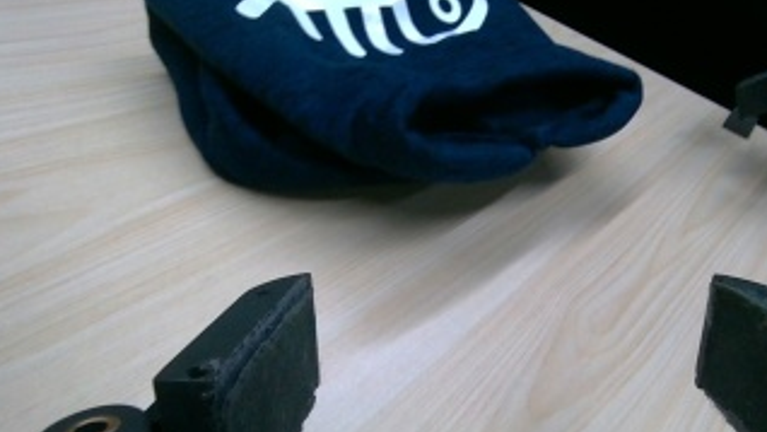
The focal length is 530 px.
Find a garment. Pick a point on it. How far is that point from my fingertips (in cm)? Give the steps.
Where the fingertips would meet: at (507, 307), depth ~ 11.4 cm
Garment: at (389, 83), depth ~ 19.4 cm
Ahead = object depth - fingertip depth = 19.4 - 11.4 = 8.0 cm
Right of the fingertips ~ -3.7 cm
Down from the fingertips ~ -7.8 cm
Total distance = sqrt(ahead**2 + right**2 + down**2) = sqrt(8.0**2 + (-3.7)**2 + (-7.8)**2) = 11.8 cm
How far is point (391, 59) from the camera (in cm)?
25.5
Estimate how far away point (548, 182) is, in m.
0.277
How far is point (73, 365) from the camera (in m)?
0.150
